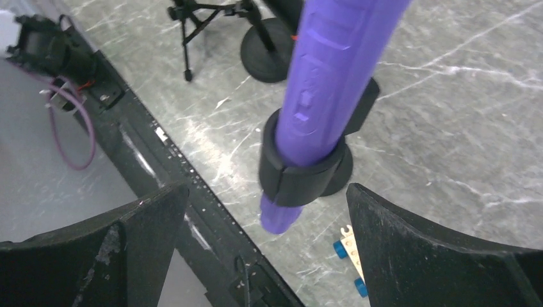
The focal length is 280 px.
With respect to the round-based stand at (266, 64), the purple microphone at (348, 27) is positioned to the right in the frame.
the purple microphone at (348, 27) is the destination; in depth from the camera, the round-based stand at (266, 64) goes closer
